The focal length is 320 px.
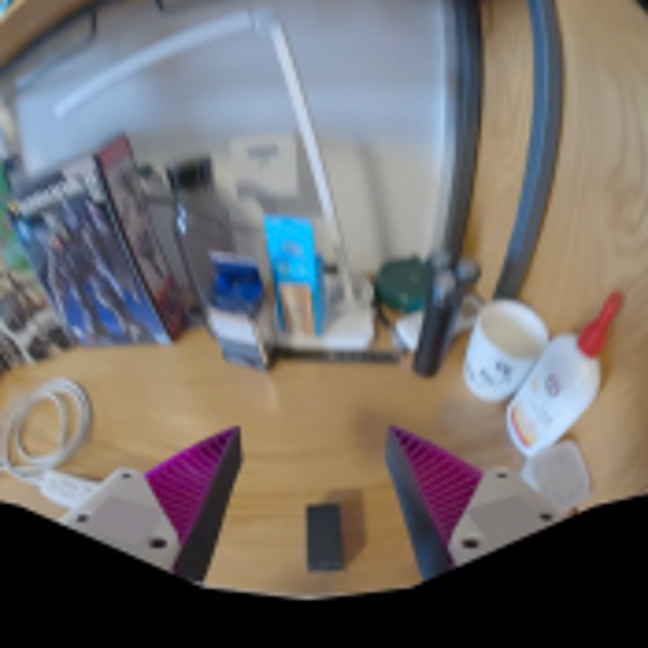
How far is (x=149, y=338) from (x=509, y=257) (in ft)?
1.67

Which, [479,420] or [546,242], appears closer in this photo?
[546,242]

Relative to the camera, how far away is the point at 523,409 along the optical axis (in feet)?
0.96

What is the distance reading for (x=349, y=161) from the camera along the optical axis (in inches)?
17.76

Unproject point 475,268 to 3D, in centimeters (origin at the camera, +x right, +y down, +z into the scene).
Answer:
(15.0, -5.3, 29.0)

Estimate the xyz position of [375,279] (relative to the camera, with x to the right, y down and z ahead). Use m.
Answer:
(0.080, -0.067, 0.489)

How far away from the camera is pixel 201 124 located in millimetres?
383

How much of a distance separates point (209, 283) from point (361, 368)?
0.22m

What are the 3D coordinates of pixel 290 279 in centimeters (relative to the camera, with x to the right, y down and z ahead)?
(-3.8, -5.1, 37.0)

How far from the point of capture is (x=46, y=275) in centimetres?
32.8

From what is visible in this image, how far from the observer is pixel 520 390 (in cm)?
31.1

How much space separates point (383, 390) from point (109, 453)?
35.7 centimetres

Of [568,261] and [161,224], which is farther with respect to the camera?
[161,224]

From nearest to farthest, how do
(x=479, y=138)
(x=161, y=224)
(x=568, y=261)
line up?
(x=568, y=261) < (x=479, y=138) < (x=161, y=224)

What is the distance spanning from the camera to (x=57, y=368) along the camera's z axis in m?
0.41

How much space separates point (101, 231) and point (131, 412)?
0.23 meters

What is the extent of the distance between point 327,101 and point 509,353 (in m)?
0.41

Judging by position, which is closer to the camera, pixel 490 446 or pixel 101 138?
pixel 490 446

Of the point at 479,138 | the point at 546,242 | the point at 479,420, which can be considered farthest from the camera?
the point at 479,138

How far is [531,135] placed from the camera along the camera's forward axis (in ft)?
0.79

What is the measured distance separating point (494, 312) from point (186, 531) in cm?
38.3

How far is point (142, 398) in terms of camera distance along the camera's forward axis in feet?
1.25

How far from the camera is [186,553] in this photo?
0.07 m
